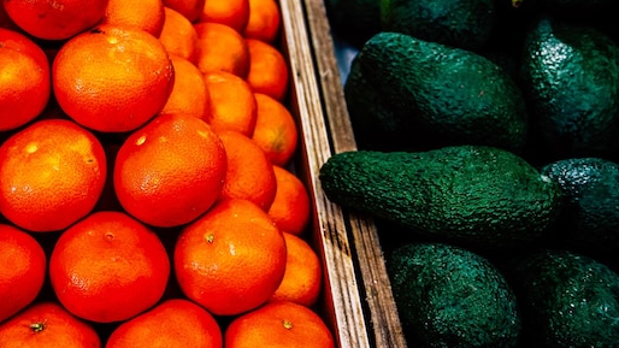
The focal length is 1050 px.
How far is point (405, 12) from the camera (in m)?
0.754
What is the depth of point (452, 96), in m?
0.676
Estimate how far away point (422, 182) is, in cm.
64.8
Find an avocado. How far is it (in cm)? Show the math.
Location: (447, 193)
Opposite edges: (319, 176), (558, 207)
Size in the image = √((558 − 319)² + (207 − 176)²) = 241 px
Real size ≈ 14.6 cm
Distance = focal length × real size / size in the image = 1050 × 14.6 / 241 = 63.6 cm
